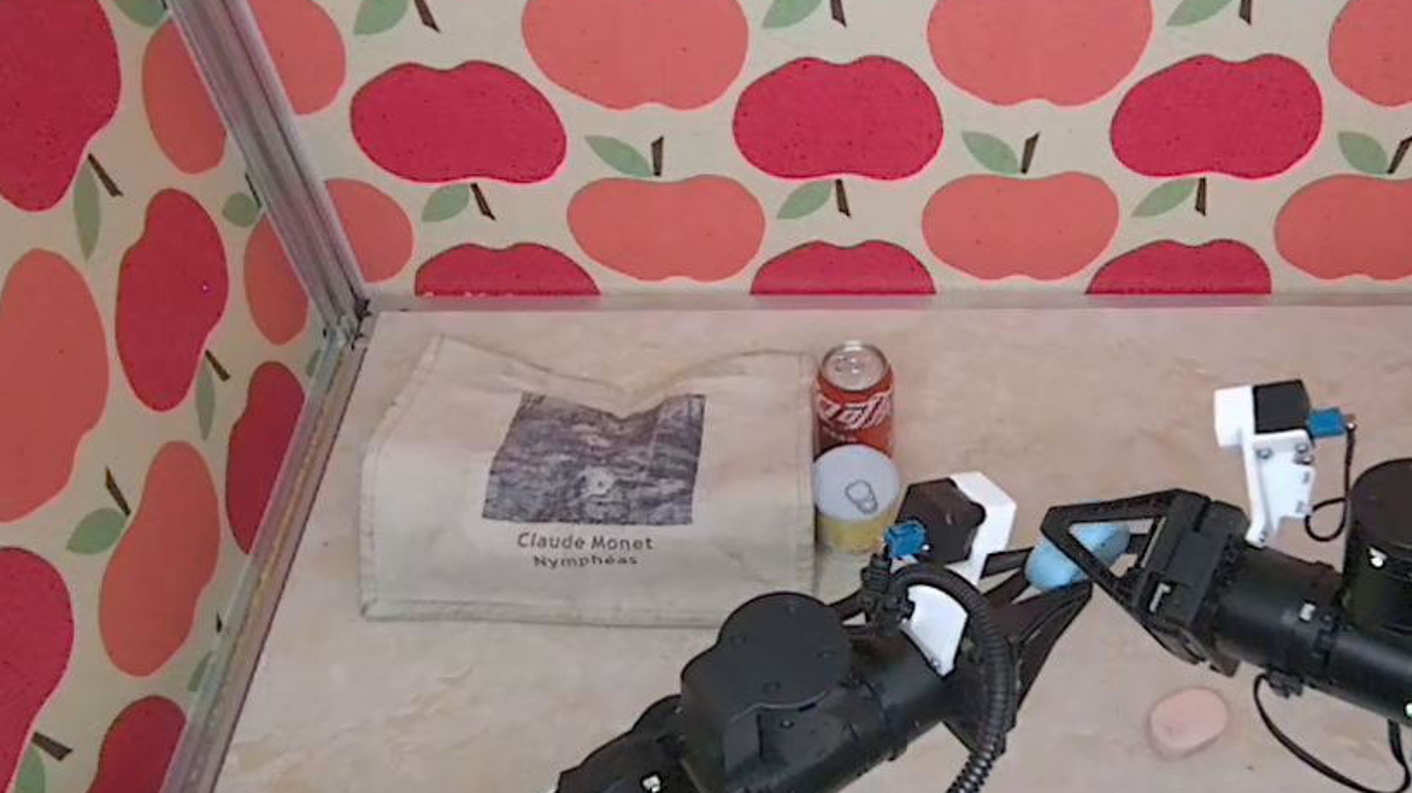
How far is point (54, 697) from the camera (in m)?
0.847
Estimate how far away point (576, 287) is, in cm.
127.9
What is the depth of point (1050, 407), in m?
1.166
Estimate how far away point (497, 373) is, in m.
1.128
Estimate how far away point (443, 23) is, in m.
1.057
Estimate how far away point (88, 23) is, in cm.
90.4
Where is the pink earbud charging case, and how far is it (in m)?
(1181, 723), 0.928 m
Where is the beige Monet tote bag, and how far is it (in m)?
(500, 485), 0.993 m
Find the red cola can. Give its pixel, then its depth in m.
(857, 404), 1.030 m
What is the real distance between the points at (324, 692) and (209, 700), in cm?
12.4
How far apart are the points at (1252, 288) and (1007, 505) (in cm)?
78.4
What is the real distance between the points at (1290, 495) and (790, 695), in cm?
27.9
